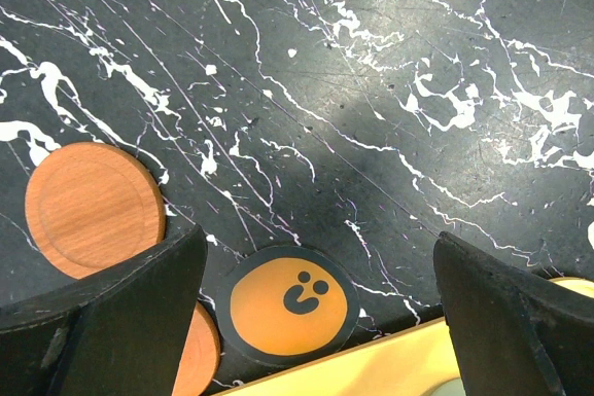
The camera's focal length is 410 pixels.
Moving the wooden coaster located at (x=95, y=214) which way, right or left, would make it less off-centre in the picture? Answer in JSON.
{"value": "right"}
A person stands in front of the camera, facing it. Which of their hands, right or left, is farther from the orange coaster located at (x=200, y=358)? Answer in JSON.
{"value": "left"}
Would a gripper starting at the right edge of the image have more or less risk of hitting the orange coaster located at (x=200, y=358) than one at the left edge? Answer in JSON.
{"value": "less"}
